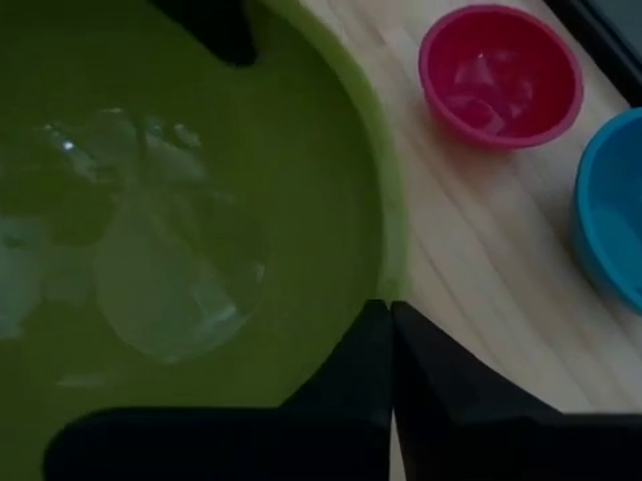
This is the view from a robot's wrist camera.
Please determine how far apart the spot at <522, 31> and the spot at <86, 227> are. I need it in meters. roughly 0.319 m
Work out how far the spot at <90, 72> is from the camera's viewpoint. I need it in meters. roughly 0.172 m
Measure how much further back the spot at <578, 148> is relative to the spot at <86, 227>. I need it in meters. roughly 0.156 m
